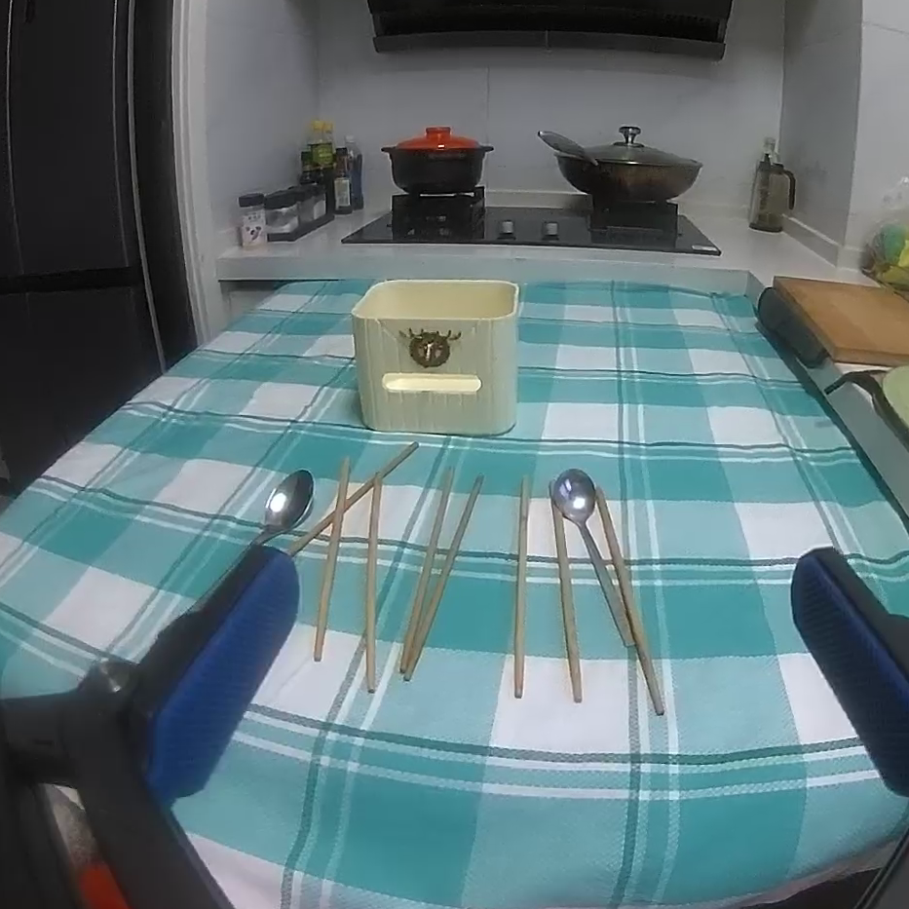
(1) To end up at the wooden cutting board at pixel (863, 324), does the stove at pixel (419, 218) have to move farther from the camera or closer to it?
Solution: closer
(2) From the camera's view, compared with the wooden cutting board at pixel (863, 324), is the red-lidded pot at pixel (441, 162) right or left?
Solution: left
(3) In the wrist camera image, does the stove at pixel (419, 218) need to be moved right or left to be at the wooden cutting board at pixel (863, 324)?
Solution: right
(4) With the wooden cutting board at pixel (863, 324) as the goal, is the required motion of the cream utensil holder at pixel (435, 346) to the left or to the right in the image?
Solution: right
